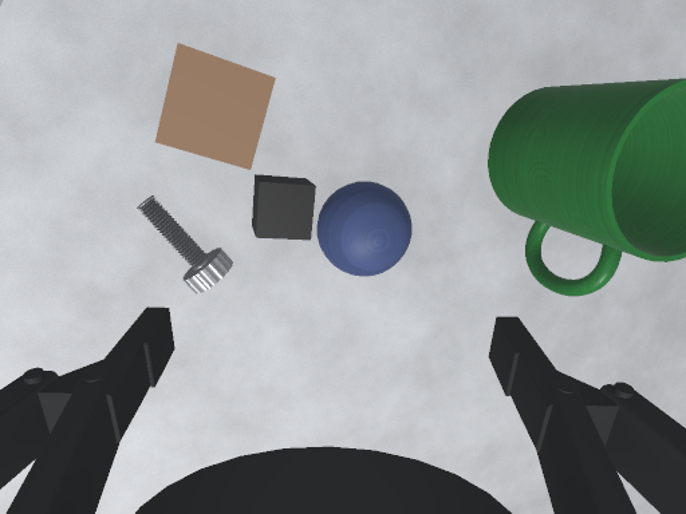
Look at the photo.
**Report the depth value at the block near (283,208). Answer in centimetres.**
27.5 cm

**Say the depth of the mug near (574,169). Answer in centimetres.**
25.2 cm

**Estimate the camera's range to pixel (149,163). Answer in centimetres.**
28.1 cm

